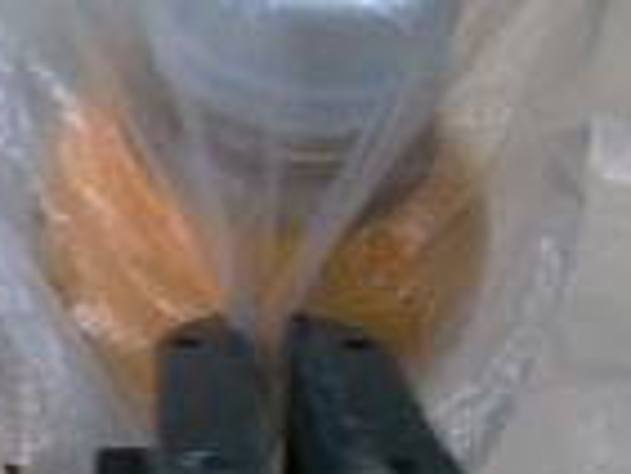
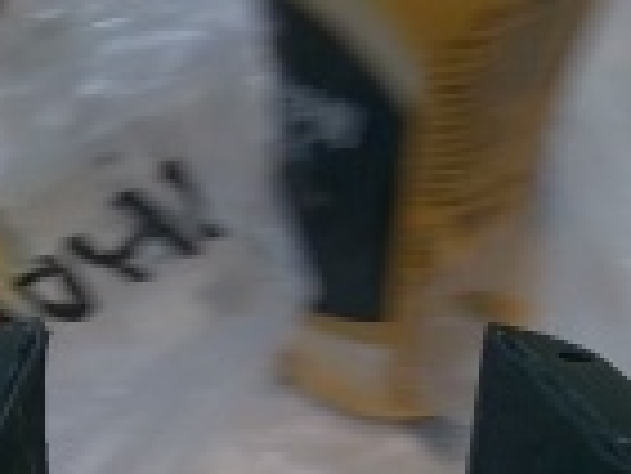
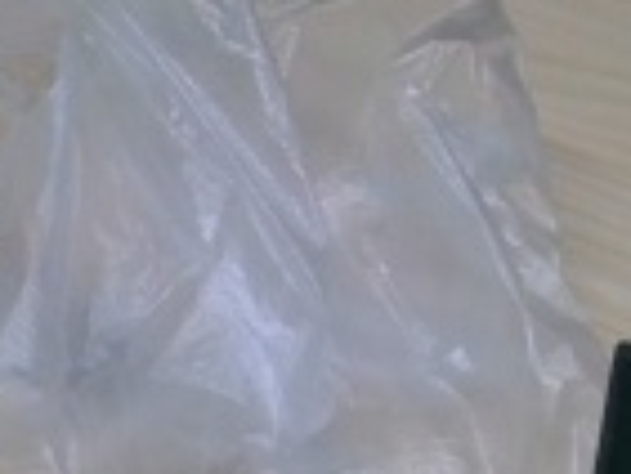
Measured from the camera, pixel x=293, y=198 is 19 cm away.
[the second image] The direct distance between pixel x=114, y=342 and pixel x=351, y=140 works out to 8 cm.
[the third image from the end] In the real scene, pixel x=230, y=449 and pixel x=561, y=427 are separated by 18 cm, point to point.
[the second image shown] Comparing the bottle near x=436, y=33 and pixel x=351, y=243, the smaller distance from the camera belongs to the bottle near x=436, y=33.
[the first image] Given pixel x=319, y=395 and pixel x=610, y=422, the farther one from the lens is pixel x=610, y=422.
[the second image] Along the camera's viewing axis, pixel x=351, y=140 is 16 cm out.
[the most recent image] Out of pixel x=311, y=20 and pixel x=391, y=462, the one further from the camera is pixel x=311, y=20.
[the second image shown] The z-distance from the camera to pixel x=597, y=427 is 8 cm.
